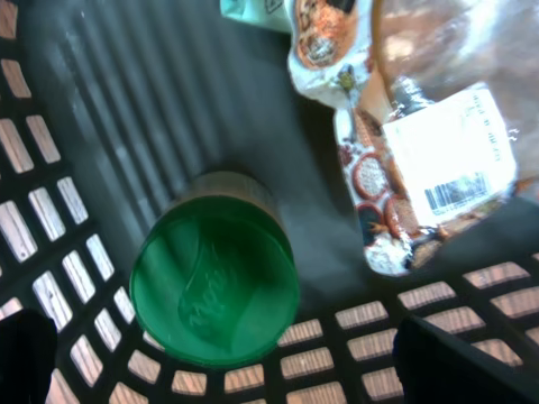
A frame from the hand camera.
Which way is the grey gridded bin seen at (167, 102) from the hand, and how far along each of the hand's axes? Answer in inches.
left: 1.2 inches, then up: 1.3 inches, then forward: 5.5 inches
